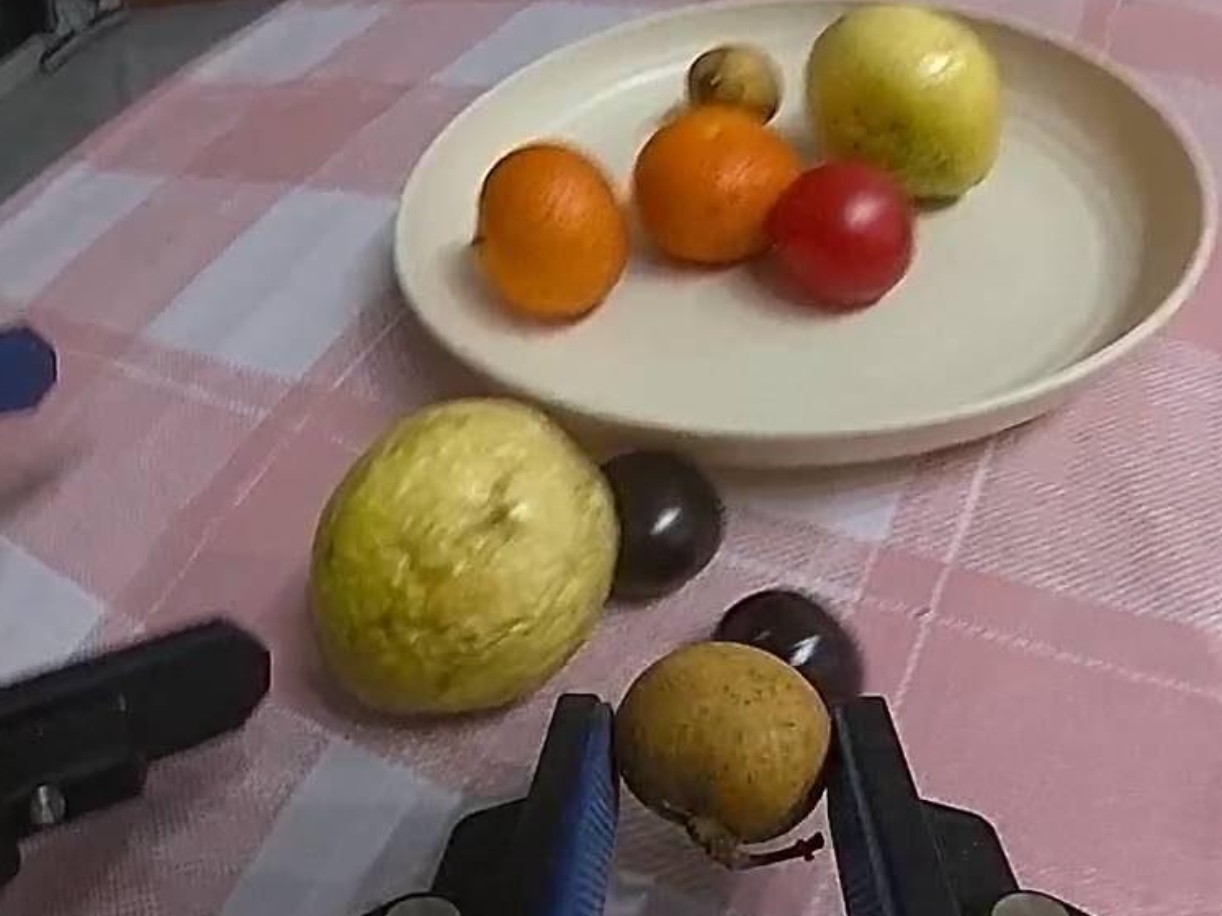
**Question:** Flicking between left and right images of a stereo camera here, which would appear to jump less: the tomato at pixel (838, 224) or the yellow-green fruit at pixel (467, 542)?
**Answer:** The tomato.

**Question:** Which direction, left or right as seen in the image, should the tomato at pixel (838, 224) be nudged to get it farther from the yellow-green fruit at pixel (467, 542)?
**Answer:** Right.

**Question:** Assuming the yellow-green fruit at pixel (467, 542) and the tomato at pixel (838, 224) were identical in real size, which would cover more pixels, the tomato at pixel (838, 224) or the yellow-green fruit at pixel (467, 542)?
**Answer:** The yellow-green fruit.

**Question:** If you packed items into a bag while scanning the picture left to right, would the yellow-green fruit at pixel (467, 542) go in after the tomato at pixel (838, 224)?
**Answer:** No.

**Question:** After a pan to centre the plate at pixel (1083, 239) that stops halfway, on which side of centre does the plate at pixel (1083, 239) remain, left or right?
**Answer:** Right.

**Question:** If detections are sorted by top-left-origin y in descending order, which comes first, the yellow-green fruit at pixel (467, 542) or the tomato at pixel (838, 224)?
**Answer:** The yellow-green fruit.

